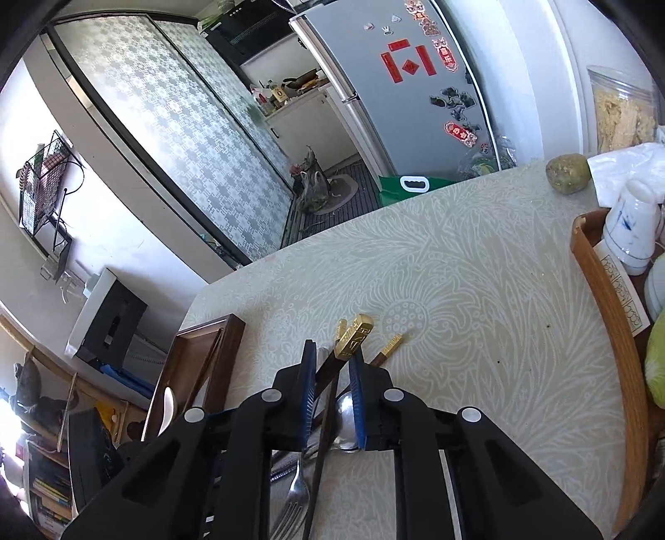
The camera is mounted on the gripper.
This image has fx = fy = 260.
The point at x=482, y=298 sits 7.8 inches from the camera.
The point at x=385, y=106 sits 23.7 inches from the camera.
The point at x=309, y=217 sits 68.5 inches from the camera.
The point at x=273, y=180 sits 63.6 inches from the camera.
